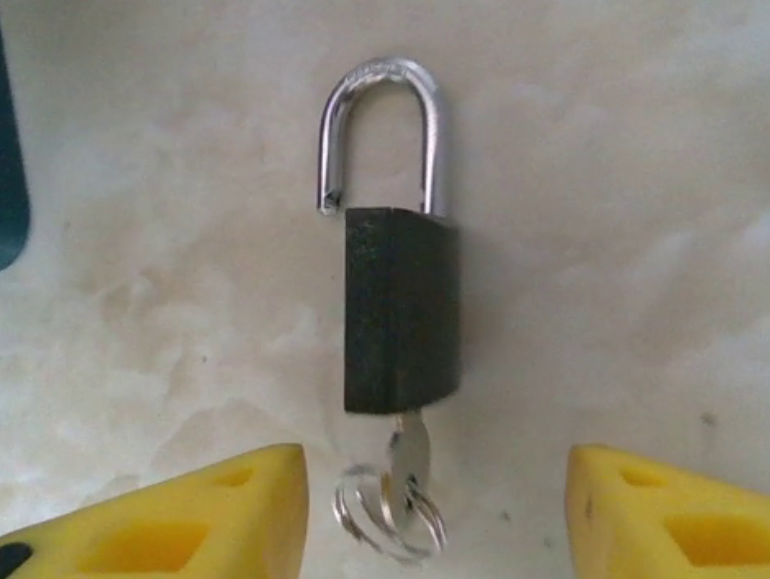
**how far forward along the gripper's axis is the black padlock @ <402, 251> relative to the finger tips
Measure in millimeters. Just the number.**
12

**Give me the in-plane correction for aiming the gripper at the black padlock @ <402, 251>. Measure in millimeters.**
5 to the left, 31 up

